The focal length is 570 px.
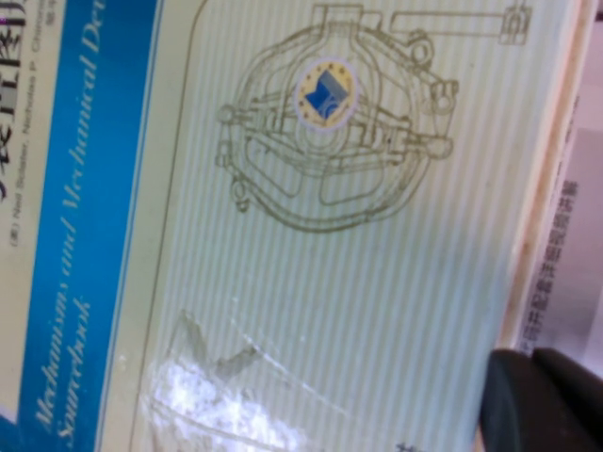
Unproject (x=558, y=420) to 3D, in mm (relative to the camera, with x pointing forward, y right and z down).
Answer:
(87, 39, 28)

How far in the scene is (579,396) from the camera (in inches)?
3.74

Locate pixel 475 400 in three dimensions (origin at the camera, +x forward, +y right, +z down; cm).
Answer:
(11.8, 3.6, 3.3)

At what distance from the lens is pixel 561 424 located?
8.6cm

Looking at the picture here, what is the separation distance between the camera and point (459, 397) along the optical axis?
0.120 meters

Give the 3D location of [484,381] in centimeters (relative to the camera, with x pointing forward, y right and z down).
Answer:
(11.8, 3.8, 2.9)

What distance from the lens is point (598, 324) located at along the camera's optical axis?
0.449 ft

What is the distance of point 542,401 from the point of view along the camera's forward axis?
9.3 centimetres

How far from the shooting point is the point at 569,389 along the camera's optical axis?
3.83 inches

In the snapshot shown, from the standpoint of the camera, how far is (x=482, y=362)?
0.118 metres

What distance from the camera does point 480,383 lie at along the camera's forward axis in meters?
0.118

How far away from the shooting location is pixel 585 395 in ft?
0.312
